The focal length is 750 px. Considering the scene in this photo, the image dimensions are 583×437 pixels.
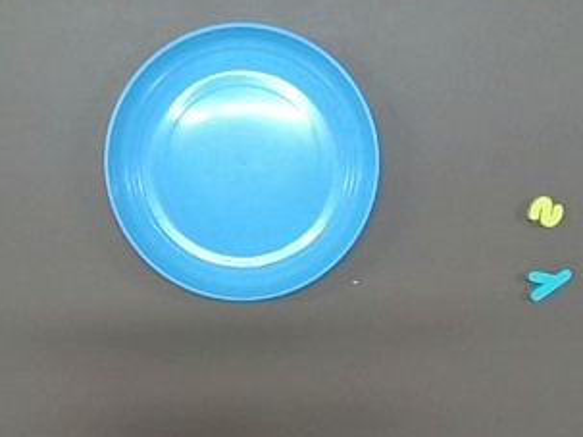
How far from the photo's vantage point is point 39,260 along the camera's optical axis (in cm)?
56.2

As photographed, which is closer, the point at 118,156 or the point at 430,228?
the point at 118,156

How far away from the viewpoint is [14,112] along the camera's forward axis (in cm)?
55.3

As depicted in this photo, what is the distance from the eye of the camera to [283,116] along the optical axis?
0.554 metres

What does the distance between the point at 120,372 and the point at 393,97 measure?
296 mm

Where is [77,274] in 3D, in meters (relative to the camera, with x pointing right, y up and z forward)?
(-0.164, -0.043, 0.564)

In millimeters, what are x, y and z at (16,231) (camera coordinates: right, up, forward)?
(-210, -10, 559)

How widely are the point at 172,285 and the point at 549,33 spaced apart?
336 mm

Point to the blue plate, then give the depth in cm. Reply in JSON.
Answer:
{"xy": [243, 160], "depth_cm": 55.5}

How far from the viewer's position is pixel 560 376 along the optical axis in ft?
1.942

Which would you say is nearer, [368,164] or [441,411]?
[368,164]

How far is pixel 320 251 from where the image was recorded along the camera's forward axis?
0.557 metres

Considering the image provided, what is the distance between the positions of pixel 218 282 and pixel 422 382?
0.594ft

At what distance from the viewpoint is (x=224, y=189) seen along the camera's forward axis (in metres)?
0.555

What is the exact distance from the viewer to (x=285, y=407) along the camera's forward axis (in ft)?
1.908

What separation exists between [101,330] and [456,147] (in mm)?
305

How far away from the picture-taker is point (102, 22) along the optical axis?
0.552 meters
